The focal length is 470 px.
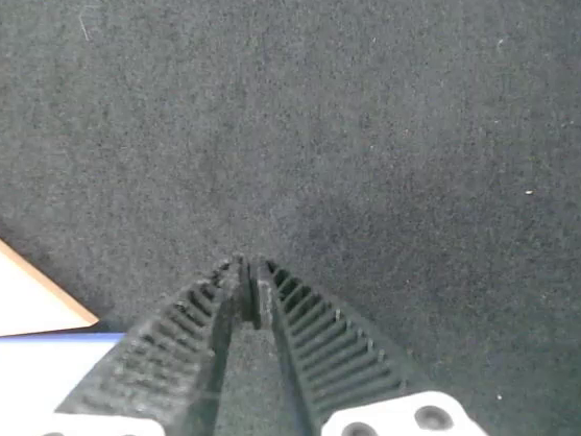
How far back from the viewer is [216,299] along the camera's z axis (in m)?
0.11

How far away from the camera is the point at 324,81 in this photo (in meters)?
0.14

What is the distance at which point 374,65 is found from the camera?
14.4 centimetres

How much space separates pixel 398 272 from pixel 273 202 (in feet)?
0.14

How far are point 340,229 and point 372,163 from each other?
0.075 ft

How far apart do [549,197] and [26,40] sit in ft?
0.55

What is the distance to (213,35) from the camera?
5.71 inches

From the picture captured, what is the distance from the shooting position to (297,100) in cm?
14.5

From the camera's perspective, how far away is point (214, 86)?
0.478ft

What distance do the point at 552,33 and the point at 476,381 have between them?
0.11 m

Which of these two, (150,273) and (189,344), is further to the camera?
(150,273)

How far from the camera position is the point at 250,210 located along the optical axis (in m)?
0.15

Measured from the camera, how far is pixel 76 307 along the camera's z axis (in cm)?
14.6

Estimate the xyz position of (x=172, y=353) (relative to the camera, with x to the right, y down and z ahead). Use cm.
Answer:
(-2.3, 2.7, 9.4)

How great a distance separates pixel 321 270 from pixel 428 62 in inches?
2.81

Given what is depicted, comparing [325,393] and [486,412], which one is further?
[486,412]

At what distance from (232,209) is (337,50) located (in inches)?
2.30

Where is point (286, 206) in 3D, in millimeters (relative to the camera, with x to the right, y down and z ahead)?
(-1, -4, 147)

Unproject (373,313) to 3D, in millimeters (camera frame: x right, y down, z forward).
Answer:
(26, 29, 147)

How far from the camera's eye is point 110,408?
82 mm
